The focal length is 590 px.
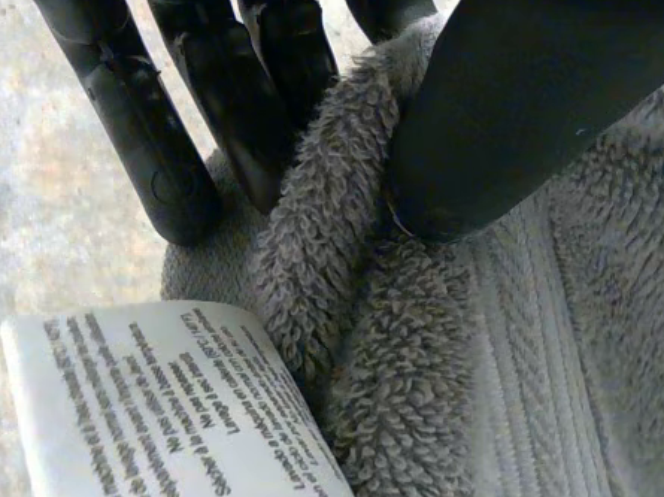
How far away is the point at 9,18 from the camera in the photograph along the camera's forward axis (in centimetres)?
61.4

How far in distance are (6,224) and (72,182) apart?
8.0cm

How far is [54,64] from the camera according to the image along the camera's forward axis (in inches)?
24.69

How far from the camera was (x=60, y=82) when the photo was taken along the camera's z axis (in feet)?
2.065

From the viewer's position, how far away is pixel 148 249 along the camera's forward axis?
66.3cm

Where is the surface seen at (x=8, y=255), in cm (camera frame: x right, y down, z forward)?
(-34.6, 0.7, 63.7)

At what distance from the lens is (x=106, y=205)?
650 mm

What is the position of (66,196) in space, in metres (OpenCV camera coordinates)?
(-0.287, -0.057, 0.641)

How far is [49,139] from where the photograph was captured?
63.3 centimetres

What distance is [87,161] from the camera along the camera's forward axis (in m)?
0.642

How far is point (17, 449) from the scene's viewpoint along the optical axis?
65.5 centimetres

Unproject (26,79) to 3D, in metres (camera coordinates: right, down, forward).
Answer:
(-0.325, -0.180, 0.623)

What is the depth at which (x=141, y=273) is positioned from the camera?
2.176 ft
